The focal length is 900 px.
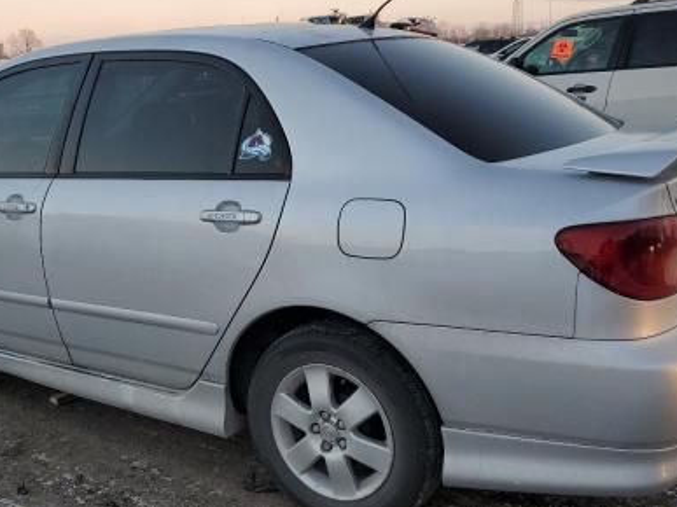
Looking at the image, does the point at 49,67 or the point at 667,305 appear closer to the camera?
the point at 667,305

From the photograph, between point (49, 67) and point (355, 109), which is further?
point (49, 67)

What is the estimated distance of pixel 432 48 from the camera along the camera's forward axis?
11.8ft

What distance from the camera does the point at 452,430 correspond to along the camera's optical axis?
2664 mm

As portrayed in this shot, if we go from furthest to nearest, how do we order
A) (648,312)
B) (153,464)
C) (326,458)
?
(153,464) → (326,458) → (648,312)

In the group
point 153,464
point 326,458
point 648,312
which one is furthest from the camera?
point 153,464

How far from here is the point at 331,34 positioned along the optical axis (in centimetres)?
339

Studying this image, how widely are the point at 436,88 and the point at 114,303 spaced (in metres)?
1.37

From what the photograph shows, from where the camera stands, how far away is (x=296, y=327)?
115 inches

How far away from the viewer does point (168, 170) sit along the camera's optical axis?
318cm

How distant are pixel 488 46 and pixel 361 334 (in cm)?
2132

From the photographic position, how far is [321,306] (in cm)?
275

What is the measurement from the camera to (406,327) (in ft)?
8.59

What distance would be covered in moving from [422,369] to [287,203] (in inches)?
26.3

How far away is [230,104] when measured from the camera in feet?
10.2

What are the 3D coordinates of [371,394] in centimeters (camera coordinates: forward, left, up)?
(274, -10, -43)

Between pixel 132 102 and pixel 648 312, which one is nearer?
pixel 648 312

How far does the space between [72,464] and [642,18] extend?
6.49 m

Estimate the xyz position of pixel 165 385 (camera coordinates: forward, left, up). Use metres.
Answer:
(3.26, 0.64, -0.49)

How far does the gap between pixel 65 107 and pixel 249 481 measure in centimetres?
164

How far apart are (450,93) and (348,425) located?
1.18 metres

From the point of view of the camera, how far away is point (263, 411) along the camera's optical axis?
2.98 metres

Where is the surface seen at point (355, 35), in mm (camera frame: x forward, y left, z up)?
(3424, -62, 813)
